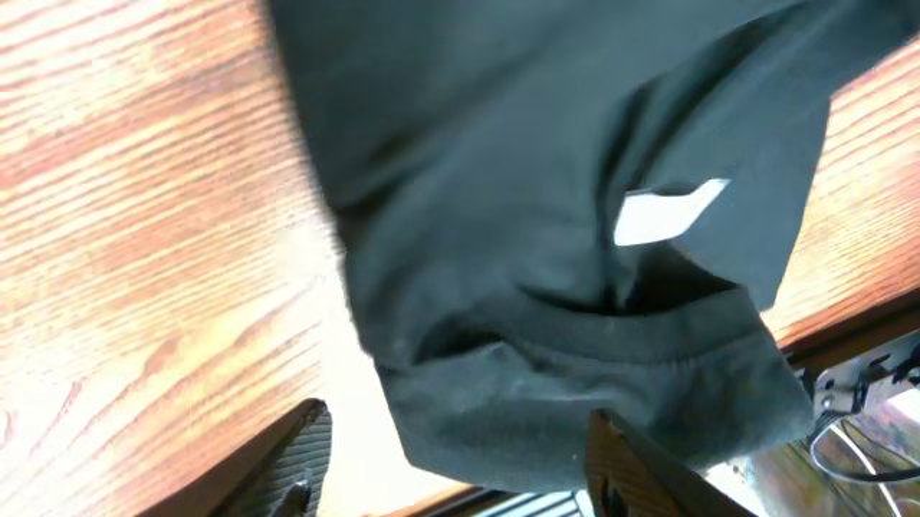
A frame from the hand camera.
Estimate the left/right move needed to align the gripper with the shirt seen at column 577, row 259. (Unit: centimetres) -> Right 5.5 cm
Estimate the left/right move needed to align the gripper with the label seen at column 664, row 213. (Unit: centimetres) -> Right 9.6 cm
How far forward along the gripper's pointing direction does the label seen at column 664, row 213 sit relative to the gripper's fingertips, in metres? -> 0.135 m
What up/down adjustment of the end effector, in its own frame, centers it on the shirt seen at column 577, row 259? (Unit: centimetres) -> Down 2.5 cm
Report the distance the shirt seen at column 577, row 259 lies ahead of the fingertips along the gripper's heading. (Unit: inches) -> 5.1 in
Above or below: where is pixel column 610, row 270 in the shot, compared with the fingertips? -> Above
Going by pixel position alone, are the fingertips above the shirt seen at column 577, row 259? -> No
